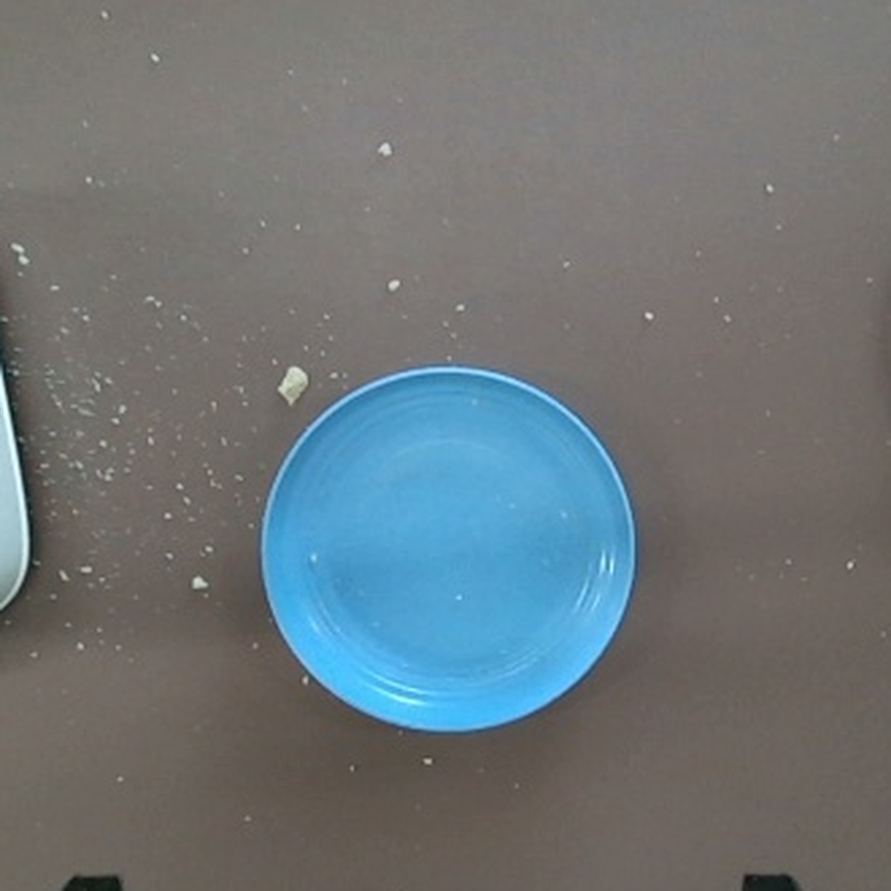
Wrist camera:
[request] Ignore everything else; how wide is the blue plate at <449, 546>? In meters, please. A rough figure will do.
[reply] ~0.20m.
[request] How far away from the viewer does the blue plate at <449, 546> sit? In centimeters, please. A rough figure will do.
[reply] ~58cm.
